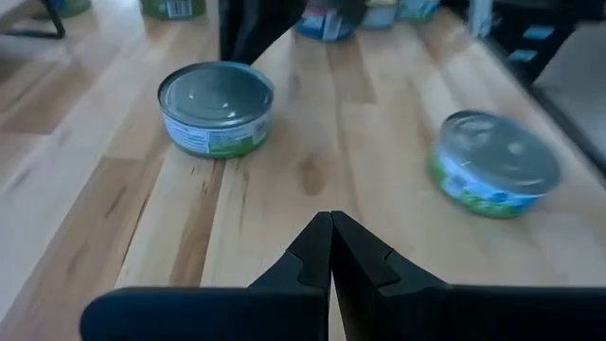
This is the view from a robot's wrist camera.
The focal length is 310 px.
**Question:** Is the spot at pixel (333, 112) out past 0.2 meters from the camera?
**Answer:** Yes.

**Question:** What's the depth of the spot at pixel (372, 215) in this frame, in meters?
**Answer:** ~0.209 meters.

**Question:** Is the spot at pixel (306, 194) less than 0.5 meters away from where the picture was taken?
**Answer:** Yes.

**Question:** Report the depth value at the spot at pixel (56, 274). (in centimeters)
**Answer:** ~16.1 centimeters.

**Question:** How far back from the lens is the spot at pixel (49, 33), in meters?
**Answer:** ~0.318 meters.

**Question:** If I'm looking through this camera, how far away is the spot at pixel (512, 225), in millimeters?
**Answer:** ~216 millimeters.

